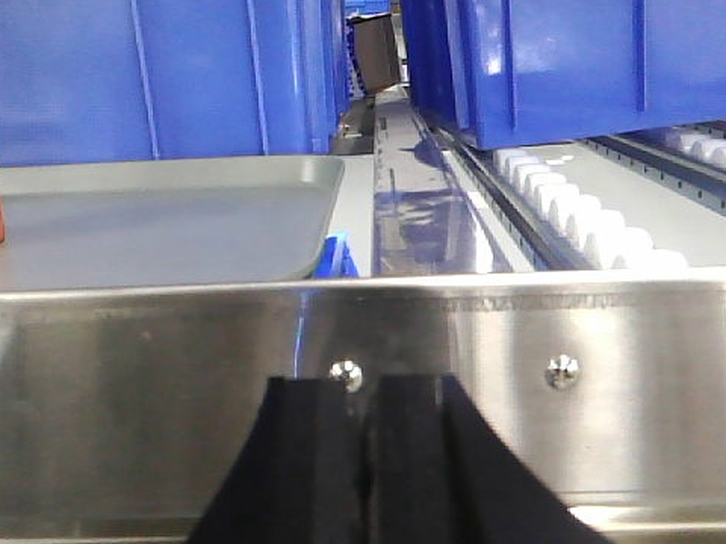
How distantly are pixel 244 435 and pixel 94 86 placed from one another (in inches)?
12.56

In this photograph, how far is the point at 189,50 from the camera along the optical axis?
17.31 inches

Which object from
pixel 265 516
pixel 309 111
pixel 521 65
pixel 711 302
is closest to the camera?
pixel 265 516

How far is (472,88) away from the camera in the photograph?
59.9 cm

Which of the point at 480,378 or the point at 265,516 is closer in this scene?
the point at 265,516

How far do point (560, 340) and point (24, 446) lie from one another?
5.57 inches

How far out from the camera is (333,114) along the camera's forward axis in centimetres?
53.8

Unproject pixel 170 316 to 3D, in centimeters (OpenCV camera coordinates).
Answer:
(-5.0, 1.1, 19.3)

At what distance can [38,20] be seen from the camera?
432 millimetres

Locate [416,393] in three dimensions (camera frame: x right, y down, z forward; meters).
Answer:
(0.007, 0.017, 0.106)

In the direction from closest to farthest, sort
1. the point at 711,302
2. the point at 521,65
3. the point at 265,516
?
the point at 265,516 < the point at 711,302 < the point at 521,65

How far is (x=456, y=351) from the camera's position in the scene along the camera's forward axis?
19.1cm

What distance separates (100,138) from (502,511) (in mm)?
429

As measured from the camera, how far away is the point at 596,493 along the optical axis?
199mm

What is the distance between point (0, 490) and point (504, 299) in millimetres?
141

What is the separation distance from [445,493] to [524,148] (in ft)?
1.79

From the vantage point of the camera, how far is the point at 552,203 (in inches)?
15.98

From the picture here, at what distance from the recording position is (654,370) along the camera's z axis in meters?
0.19

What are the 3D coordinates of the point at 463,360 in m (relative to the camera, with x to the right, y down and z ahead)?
(0.025, 0.022, 0.191)

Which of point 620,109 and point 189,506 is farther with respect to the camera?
point 620,109

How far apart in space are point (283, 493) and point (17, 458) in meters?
0.14

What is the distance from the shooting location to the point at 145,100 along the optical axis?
17.57 inches

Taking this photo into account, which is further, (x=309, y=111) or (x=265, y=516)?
(x=309, y=111)
